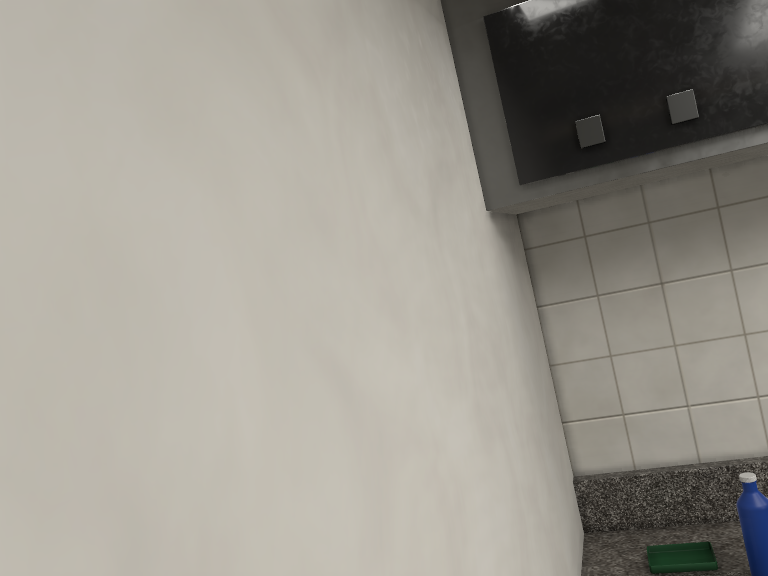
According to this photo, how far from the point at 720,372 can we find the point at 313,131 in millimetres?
2293

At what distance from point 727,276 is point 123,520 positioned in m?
2.622

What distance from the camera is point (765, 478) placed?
2562 millimetres

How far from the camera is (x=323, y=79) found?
982mm

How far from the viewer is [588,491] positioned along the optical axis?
2773 mm

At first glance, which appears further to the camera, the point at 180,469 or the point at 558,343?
the point at 558,343

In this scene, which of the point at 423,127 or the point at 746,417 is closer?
the point at 423,127

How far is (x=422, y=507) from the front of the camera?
1011 millimetres

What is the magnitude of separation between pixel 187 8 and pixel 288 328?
1.106 ft

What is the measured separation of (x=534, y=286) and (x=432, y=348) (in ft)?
5.535

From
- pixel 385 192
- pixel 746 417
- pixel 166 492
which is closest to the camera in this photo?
pixel 166 492

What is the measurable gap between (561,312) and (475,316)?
1.268 meters

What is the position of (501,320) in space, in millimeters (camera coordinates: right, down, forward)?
(344, 95, 1974)

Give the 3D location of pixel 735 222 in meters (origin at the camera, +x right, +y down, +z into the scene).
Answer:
(1.340, -0.250, 2.571)

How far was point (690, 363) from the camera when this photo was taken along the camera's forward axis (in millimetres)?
2664

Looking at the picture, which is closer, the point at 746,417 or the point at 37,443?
the point at 37,443

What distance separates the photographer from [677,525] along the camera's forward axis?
2.676m

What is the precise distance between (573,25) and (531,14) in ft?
0.418

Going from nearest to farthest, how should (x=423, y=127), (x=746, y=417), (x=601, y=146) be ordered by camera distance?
(x=423, y=127) → (x=601, y=146) → (x=746, y=417)

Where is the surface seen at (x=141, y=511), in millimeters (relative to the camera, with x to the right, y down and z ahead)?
(-169, 155, 469)

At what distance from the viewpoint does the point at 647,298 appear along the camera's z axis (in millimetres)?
2693

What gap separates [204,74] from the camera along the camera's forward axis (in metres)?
0.669

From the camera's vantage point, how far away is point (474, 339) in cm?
158.1
